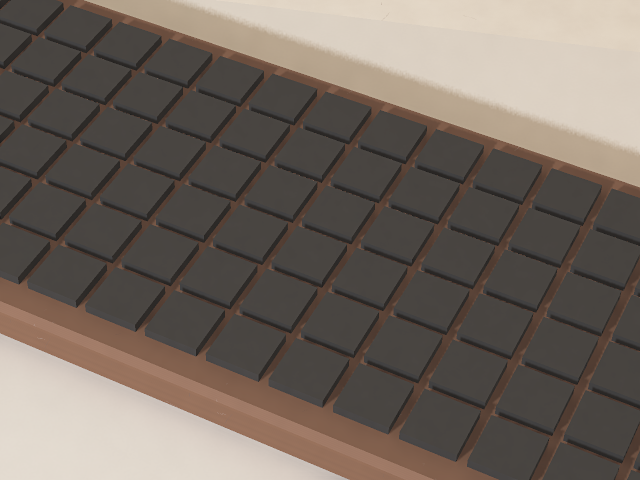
camera range to pixel (211, 100) = 49.0 centimeters
depth reading for pixel (522, 235) = 45.1 centimeters
range delta pixel (61, 30) minus pixel (417, 424) = 10.9 centimeters
pixel (61, 287) distance from viewpoint = 43.4 centimeters
sensor-to-pixel (79, 84) distance = 49.4 centimeters
lens-to-pixel (600, 381) distance = 41.4 centimeters
